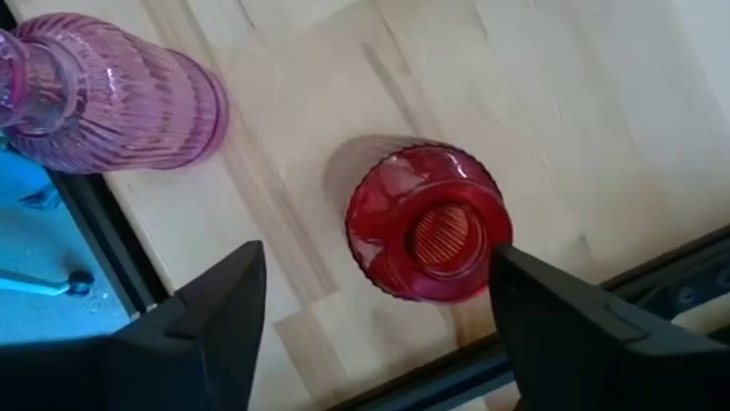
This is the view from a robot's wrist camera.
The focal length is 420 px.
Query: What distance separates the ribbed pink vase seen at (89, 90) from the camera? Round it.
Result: 14 centimeters
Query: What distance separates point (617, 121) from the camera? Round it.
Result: 24 centimeters
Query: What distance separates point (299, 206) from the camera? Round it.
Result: 25 centimeters
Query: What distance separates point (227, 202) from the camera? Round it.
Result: 25 centimeters
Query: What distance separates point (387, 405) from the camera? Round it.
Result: 26 centimeters
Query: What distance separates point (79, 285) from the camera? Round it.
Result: 108 centimeters
